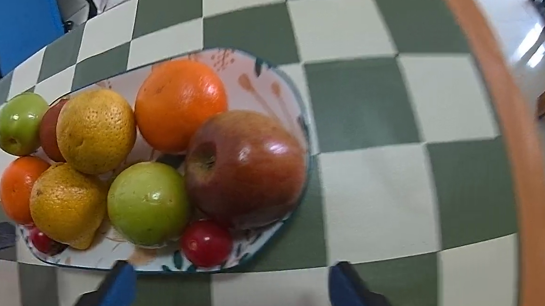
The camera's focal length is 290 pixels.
If y counts upward from the bottom of the image, does max(y of the rough-skinned yellow-orange citrus fruit @ x=67, y=199, y of the orange @ x=182, y=93) equal the y of the rough-skinned yellow-orange citrus fruit @ x=67, y=199?
No
If someone at the camera is told to take the rightmost of the two, which do they pick, the orange @ x=182, y=93 or the rough-skinned yellow-orange citrus fruit @ x=67, y=199?
The orange
If this photo were rotated 360 degrees, which side would the orange @ x=182, y=93 be on, left or right?
Left
Sweeping a ruler's edge bottom-to-top across the picture, which object does it meet first, the orange @ x=182, y=93 or the red apple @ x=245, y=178?
The red apple
